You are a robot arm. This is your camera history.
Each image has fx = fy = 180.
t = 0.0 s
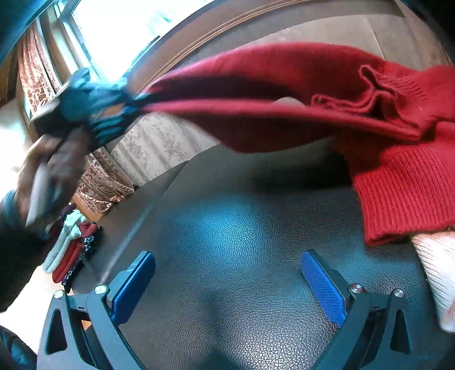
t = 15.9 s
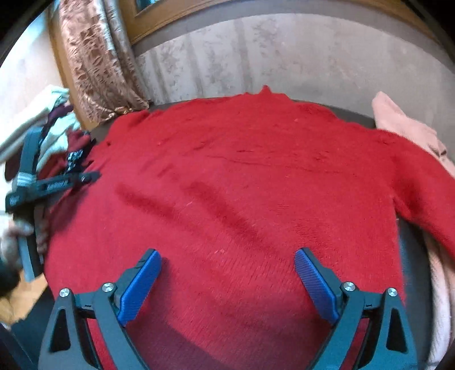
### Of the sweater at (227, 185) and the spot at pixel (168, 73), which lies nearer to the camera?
sweater at (227, 185)

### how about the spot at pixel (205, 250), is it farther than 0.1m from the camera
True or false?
true

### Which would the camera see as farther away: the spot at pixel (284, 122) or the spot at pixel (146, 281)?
spot at pixel (284, 122)

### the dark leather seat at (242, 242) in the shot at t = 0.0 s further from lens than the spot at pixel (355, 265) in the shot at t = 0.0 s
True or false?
true

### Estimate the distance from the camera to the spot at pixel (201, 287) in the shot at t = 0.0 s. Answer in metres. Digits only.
0.152

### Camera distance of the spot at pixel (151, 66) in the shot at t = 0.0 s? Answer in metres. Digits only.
0.406

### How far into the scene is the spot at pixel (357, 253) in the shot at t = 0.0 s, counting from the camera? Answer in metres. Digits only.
0.097

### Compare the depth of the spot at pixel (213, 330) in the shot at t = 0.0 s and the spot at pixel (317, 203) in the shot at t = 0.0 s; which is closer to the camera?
spot at pixel (213, 330) in the shot at t = 0.0 s

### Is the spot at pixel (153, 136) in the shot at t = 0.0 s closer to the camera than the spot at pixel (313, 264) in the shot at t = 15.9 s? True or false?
false

